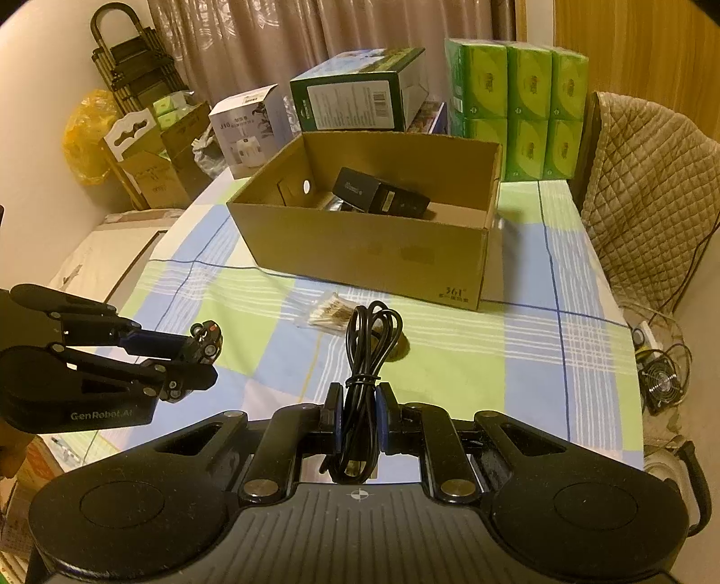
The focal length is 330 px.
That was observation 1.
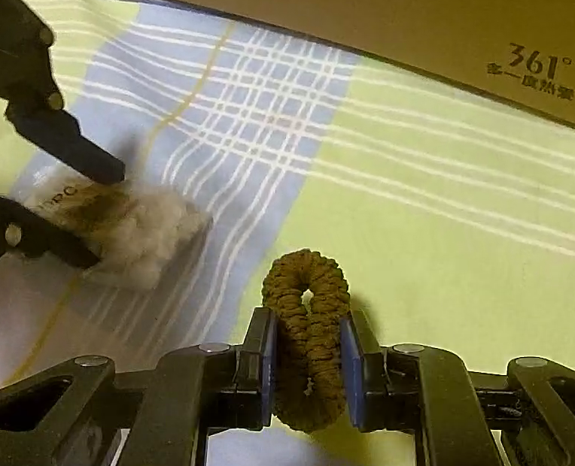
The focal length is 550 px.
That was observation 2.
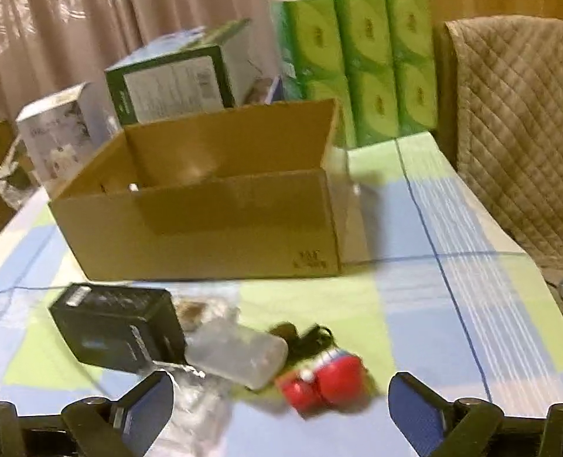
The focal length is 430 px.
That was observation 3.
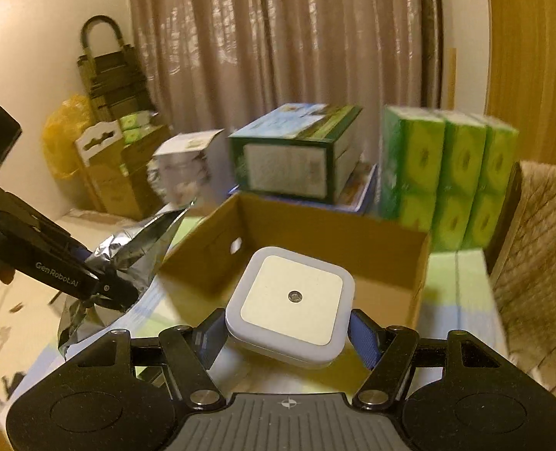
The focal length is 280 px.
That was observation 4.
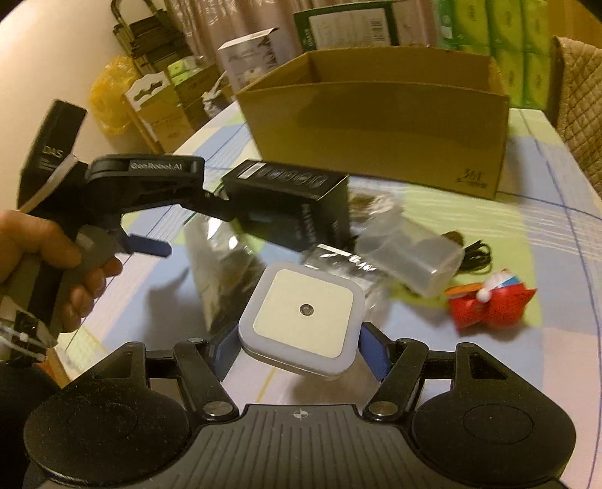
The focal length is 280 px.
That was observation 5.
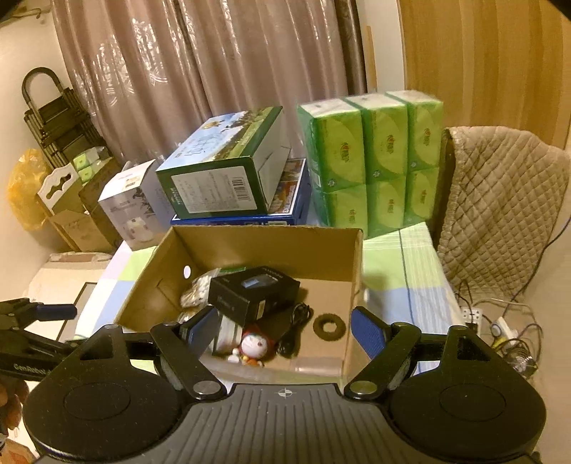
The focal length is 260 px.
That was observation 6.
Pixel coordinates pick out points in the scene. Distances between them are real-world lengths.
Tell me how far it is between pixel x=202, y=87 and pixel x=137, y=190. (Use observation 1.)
80 cm
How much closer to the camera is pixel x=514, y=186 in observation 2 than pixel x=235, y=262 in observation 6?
29 cm
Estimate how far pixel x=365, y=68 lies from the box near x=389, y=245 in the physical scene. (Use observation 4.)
115 cm
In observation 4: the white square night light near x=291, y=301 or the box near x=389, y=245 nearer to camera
the white square night light
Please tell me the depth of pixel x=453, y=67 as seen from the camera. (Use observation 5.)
31 cm
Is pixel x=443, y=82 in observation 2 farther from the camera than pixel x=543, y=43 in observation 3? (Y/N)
N
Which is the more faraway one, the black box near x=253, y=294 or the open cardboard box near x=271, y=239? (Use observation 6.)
the open cardboard box
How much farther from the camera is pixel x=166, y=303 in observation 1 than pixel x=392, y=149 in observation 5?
21 cm
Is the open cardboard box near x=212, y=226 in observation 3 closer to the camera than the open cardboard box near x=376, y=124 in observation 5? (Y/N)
N
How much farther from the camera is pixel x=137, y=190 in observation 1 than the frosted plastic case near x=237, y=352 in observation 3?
93 cm
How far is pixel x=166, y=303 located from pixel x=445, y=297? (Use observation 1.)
44 cm
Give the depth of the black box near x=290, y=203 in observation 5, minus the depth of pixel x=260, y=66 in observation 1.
-112 cm
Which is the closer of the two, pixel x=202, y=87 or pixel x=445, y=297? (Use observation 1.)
pixel x=445, y=297
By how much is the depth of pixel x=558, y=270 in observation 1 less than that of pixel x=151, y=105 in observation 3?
26 cm
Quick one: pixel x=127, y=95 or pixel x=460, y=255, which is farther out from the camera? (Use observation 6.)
pixel x=127, y=95
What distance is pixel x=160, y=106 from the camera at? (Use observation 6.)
134 cm
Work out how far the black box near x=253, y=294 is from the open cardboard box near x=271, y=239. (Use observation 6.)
10 cm
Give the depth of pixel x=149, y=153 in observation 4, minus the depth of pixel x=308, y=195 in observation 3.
87 cm
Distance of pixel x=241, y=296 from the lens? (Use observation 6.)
35 cm
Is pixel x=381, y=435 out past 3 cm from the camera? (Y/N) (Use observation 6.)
Y
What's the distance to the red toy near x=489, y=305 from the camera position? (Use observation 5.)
17 cm
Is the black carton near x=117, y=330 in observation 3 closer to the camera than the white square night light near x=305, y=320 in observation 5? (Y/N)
N
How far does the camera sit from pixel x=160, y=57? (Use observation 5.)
138 cm
